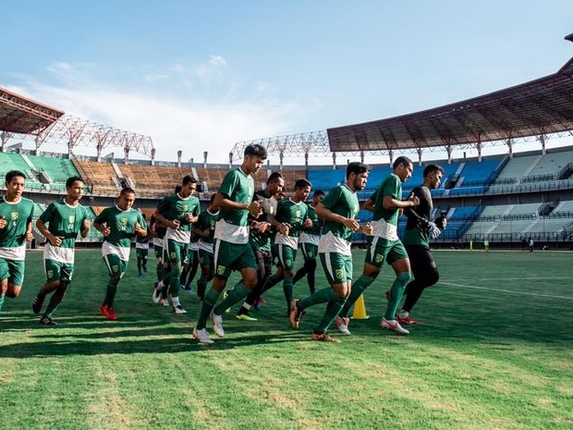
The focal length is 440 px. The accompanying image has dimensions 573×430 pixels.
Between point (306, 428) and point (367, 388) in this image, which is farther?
point (367, 388)

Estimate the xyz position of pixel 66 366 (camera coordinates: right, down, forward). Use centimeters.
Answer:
(-202, 139, 404)

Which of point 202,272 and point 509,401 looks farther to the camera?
point 202,272

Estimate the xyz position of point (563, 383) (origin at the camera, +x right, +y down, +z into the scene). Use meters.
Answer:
(2.24, 1.36, 3.62)

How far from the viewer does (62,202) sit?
22.2 ft

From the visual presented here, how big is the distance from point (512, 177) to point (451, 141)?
29.0ft

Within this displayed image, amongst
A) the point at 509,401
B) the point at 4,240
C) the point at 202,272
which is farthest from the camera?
the point at 202,272

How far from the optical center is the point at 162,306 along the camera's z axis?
330 inches

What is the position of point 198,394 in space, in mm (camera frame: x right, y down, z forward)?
(-655, 1329, 3282)

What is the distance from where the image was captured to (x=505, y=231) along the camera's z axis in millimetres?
50170

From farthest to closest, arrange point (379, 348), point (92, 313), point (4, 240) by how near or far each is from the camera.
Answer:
1. point (92, 313)
2. point (4, 240)
3. point (379, 348)

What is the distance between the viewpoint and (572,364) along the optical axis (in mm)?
4173

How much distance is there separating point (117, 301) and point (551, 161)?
5992 cm

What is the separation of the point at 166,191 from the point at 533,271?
54.3m

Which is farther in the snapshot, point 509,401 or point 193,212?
point 193,212

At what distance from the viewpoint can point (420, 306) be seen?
27.3 ft

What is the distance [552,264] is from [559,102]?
31859 millimetres

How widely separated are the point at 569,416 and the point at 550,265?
67.5ft

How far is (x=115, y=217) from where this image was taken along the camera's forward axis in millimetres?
7365

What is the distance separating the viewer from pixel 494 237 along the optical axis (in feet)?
163

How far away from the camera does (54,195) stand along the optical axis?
5653cm

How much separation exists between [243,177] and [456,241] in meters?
52.4

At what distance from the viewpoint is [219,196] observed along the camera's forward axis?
16.8 ft
